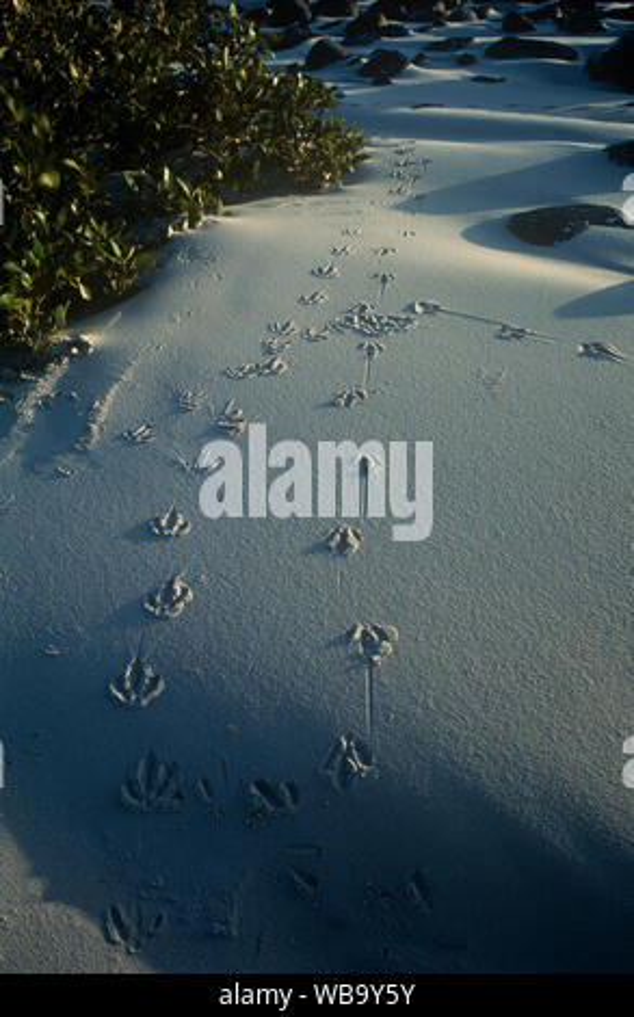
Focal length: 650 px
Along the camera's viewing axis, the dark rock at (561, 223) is 8 ft out.
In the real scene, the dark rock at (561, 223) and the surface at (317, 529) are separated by 6 ft, point to point.
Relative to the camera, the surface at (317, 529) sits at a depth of 5 ft.
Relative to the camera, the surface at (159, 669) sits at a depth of 4 ft.
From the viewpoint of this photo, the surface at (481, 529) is 5 ft away.
